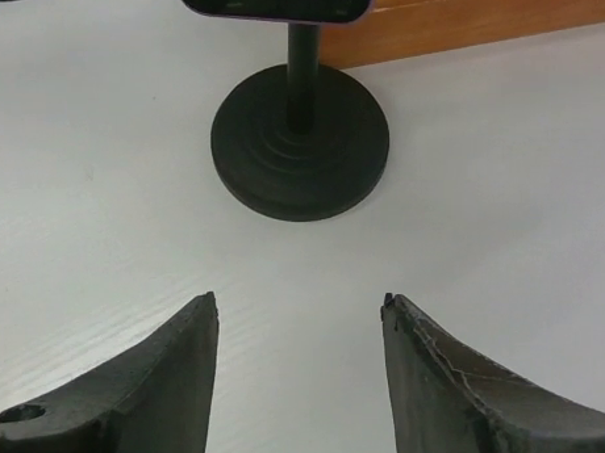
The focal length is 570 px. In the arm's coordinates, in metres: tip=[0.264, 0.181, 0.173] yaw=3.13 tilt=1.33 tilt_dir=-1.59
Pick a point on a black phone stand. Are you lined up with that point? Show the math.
Black phone stand: pixel (299, 125)
Spot straight below the gripper: (296, 408)
Error right in the image ≈ 0.001 m
Error up in the image ≈ 0.159 m
Image right, in the arm's axes = (cos(yaw), sin(yaw)) = (cos(3.13), sin(3.13)) = (-1.000, 0.012)
Image up, in the arm's axes = (-sin(yaw), cos(yaw)) = (-0.012, -1.000)
Move = error right × image right + error up × image up = 0.001 × (-1.000, 0.012) + 0.159 × (-0.012, -1.000) = (-0.003, -0.159) m
New position = tip + move = (0.264, 0.181) + (-0.003, -0.159) = (0.261, 0.022) m
Length of the move = √((-0.003)² + (-0.159)²) = 0.159 m
Lined up (within 0.02 m)? 0.159 ≥ 0.02, so no
